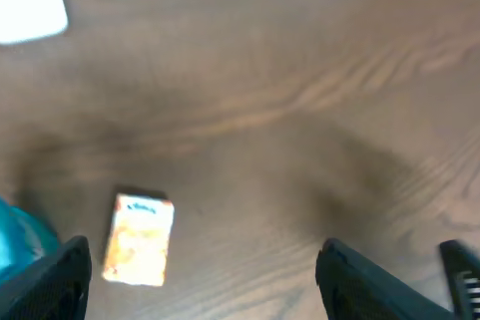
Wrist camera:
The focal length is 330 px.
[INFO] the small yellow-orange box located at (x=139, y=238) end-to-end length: 9 cm
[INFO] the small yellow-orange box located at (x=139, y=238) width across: 5 cm
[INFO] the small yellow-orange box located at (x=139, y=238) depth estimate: 29 cm
